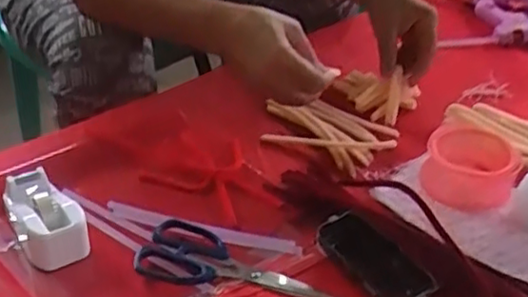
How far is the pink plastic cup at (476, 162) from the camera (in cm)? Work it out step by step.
Edge pixels: (420, 166), (521, 166)
Actual size ≈ 10.1 cm
Size in pixels = 521 − 420 = 101 px
Focal length ≈ 650 px
Distance = focal length × actual size / size in pixels = 650 × 10.1 / 101 = 65.0 cm
